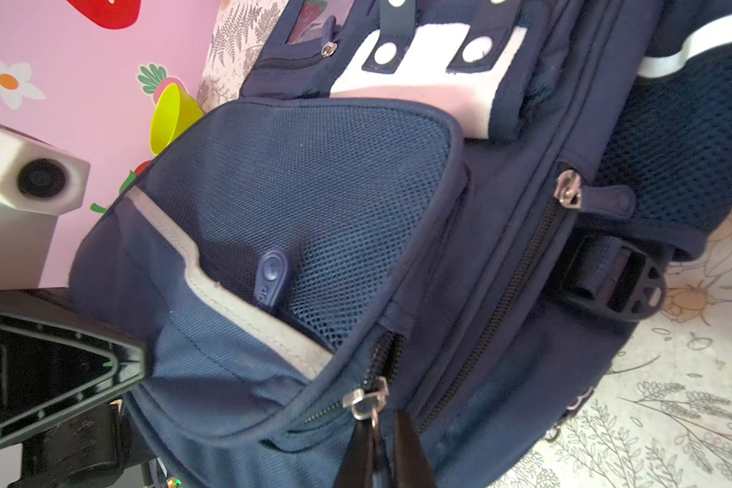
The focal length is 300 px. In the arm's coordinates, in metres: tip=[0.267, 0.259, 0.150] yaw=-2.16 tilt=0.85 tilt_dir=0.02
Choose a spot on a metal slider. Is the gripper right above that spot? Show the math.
Metal slider: pixel (363, 401)
Spot straight below the gripper: (381, 429)
Gap right in the image ≈ 0.005 m, after correcting for the viewing angle (in raw pixels, the point is left of the landing spot)
Gap up in the image ≈ 0.012 m
Image right, in the arm's axes = (cos(yaw), sin(yaw)) = (cos(-2.16), sin(-2.16)) = (-0.556, -0.831)
Image up, in the arm's axes = (-sin(yaw), cos(yaw)) = (0.831, -0.556)
Move = gap right × image right + gap up × image up = 0.005 × (-0.556, -0.831) + 0.012 × (0.831, -0.556) = (0.007, -0.011) m
Target = tip + move = (0.267, 0.259) + (0.007, -0.011) = (0.274, 0.248) m
Length of the move = √(0.007² + (-0.011)²) = 0.013 m
Lined up (within 0.02 m)? 0.013 < 0.02, so yes
